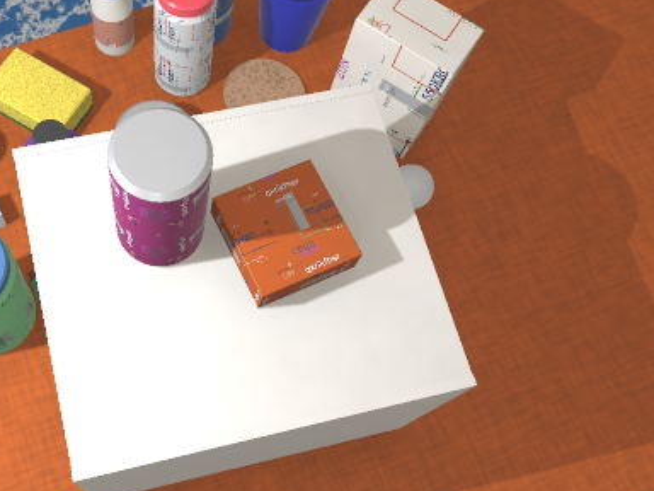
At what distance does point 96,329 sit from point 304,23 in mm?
445

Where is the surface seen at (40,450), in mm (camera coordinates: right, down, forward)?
(-265, 190, 705)

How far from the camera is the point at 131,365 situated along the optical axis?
21.83 inches

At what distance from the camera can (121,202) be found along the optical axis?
0.500 m

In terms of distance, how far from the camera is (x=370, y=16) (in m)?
0.759

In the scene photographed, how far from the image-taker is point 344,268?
23.81 inches

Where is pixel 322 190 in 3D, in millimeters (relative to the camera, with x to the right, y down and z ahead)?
(-4, -41, 604)

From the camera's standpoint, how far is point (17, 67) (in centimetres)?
80.8

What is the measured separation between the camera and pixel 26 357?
734 mm

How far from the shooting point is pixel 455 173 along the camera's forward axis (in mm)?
900

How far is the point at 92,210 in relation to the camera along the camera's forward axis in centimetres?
59.2

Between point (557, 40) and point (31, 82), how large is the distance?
603 mm

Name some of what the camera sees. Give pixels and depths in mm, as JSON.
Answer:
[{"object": "sponge", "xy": [36, 92], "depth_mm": 801}, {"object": "jar", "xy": [184, 26], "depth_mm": 756}, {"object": "can", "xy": [160, 184], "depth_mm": 478}, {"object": "box", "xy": [406, 57], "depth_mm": 762}]
